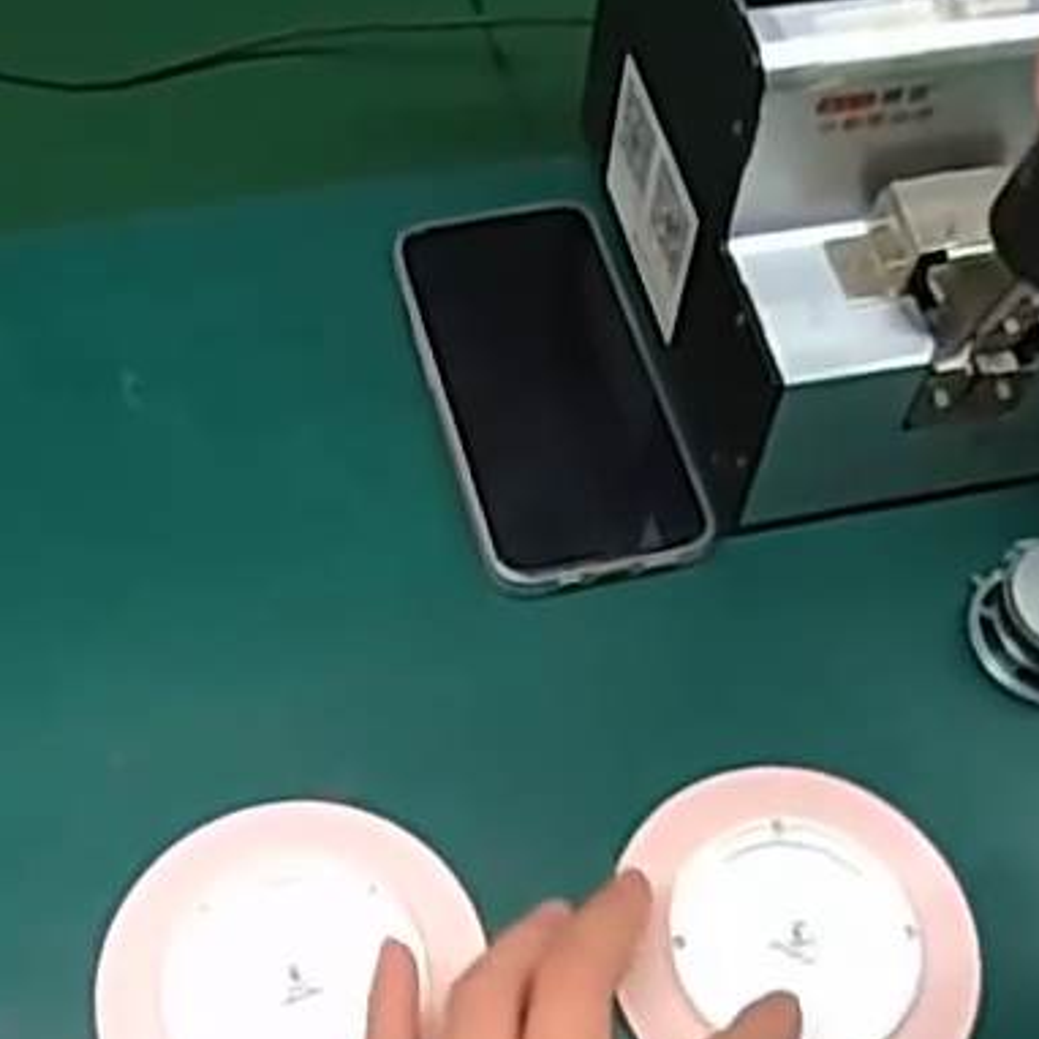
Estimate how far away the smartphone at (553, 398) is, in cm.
55.6
